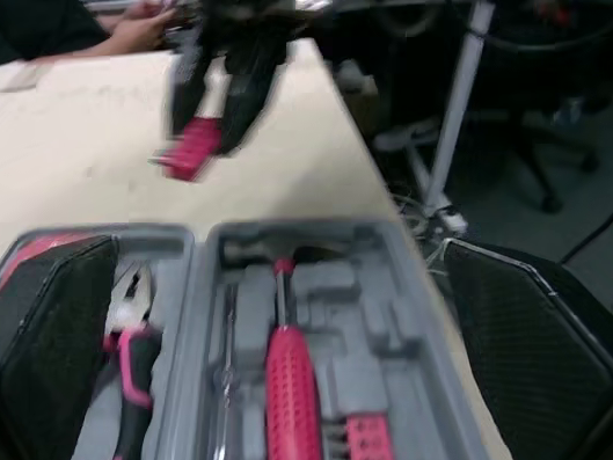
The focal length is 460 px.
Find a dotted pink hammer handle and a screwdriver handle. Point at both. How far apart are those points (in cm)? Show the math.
Dotted pink hammer handle: pixel (293, 416), depth ≈ 18.7 cm
Screwdriver handle: pixel (138, 344), depth ≈ 21.9 cm
Offset in the image plane ≈ 7.7 cm
Depth offset = 21.9 - 18.7 = 3.2 cm
Total distance = √(offset in the image plane² + depth offset²) = √(7.7² + 3.2²) = 8.3 cm
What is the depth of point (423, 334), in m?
0.217
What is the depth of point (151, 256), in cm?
28.9
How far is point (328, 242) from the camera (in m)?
0.274
